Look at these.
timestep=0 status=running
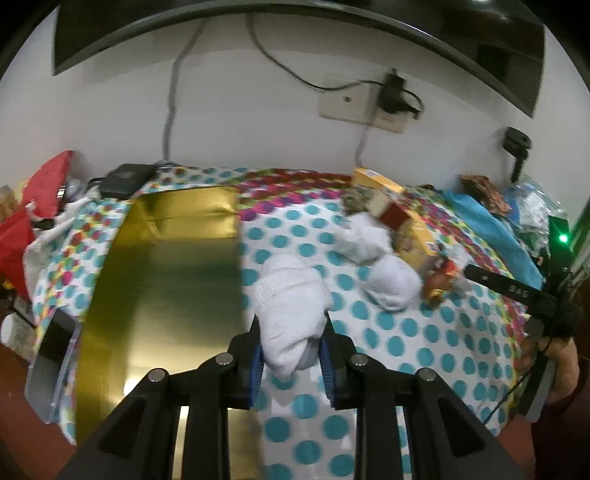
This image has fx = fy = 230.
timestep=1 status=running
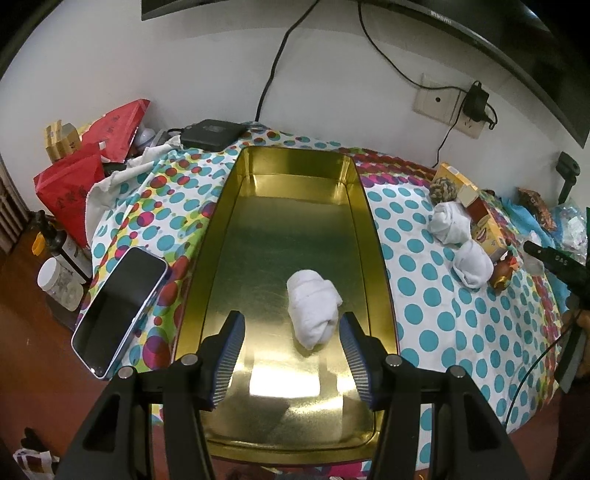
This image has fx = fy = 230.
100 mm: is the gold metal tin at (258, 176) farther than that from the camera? yes
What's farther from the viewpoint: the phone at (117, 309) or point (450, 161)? point (450, 161)
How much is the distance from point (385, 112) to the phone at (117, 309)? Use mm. 530
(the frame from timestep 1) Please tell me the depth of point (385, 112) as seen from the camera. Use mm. 354
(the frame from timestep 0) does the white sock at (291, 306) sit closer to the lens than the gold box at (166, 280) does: yes
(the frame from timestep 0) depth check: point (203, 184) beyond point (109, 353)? yes
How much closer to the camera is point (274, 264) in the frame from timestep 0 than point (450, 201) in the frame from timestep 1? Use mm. 149
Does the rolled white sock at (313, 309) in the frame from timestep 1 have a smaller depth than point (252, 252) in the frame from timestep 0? yes
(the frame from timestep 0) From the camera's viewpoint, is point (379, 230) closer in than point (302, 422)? no
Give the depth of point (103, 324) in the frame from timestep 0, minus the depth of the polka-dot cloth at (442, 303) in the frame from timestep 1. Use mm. -55
